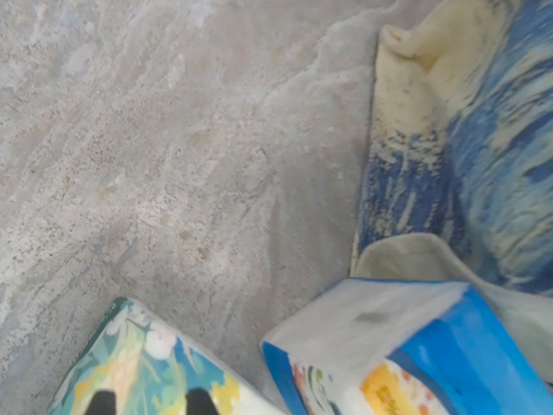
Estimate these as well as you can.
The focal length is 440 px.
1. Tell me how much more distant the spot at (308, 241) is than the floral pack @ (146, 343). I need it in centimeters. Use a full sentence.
The spot at (308, 241) sits deeper in the scene than the floral pack @ (146, 343), by 9.3 cm.
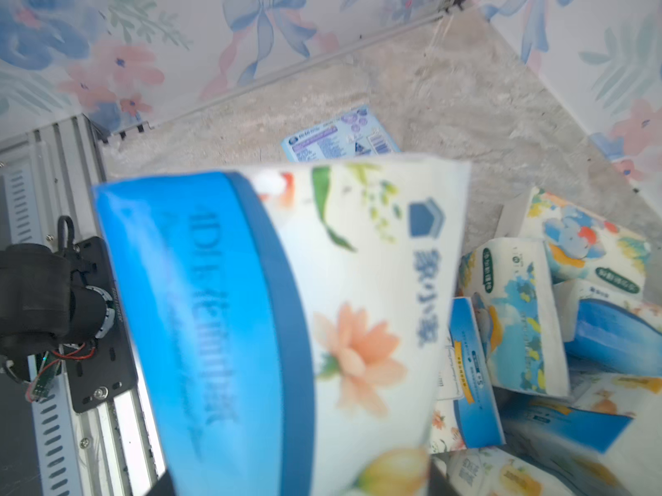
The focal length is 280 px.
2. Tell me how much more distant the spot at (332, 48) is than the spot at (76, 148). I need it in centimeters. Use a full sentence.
The spot at (332, 48) sits deeper in the scene than the spot at (76, 148), by 16.8 cm.
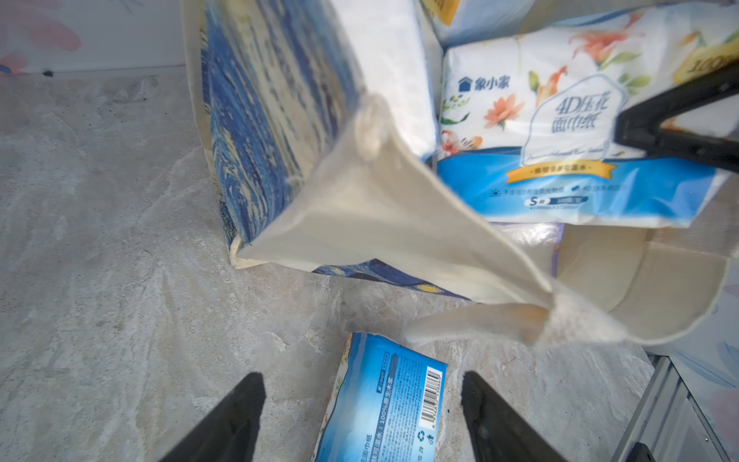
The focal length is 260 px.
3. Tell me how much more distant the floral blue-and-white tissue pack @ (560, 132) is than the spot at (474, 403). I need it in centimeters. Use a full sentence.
The floral blue-and-white tissue pack @ (560, 132) sits deeper in the scene than the spot at (474, 403), by 4.6 cm.
